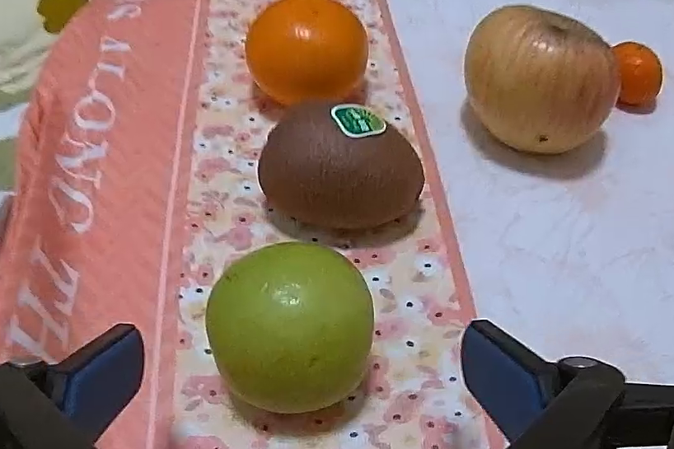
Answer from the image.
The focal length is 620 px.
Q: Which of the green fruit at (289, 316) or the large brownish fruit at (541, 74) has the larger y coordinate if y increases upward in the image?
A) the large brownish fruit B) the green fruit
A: A
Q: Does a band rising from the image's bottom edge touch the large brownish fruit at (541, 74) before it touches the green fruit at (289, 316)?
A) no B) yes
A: A
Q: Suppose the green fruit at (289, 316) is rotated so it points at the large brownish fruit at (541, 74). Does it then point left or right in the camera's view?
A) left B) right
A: B
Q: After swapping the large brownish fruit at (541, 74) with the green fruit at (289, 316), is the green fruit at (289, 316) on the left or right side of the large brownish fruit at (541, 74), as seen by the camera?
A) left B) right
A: B
